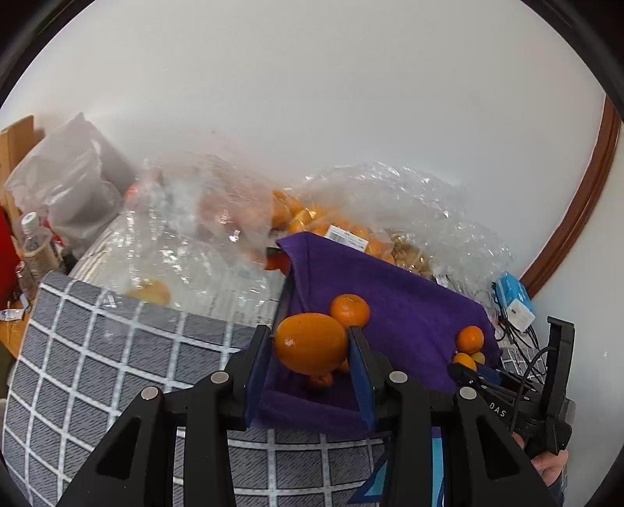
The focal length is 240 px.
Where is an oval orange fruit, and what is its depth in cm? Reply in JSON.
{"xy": [311, 344], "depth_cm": 10.1}
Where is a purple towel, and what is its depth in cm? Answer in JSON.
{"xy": [417, 317], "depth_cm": 29.5}
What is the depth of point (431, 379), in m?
0.229
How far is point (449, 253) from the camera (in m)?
0.369
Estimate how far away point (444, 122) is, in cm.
30.0
